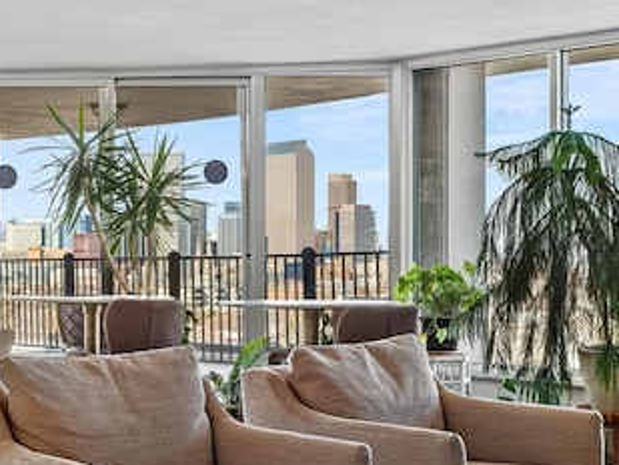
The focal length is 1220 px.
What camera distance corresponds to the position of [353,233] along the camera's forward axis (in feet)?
25.6

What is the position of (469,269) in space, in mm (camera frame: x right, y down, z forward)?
(894, 207, 6754)

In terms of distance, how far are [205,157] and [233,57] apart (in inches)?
29.9

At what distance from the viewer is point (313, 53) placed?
7.31 m

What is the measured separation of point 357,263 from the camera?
7789 mm

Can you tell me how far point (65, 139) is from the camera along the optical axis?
7859 millimetres

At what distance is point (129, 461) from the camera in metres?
3.25

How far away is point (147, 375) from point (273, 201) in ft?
14.5

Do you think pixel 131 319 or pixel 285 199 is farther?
pixel 285 199

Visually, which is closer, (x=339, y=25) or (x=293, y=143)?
(x=339, y=25)

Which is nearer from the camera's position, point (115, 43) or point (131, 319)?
point (131, 319)

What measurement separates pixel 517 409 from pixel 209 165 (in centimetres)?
430

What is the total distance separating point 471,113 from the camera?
24.5 feet

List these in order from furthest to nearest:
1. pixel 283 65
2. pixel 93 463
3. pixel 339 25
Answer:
pixel 283 65, pixel 339 25, pixel 93 463

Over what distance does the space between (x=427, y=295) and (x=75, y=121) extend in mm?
2753

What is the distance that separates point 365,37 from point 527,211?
141cm

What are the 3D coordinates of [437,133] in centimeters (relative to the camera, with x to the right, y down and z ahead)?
(81, -62, 762)

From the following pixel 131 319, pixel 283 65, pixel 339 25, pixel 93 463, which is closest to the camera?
pixel 93 463

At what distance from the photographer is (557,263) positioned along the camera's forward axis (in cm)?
609

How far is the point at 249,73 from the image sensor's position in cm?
780

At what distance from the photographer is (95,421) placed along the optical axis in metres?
3.23

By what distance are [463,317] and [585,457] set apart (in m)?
2.81

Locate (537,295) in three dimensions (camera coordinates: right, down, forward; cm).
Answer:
(117, 32, 618)
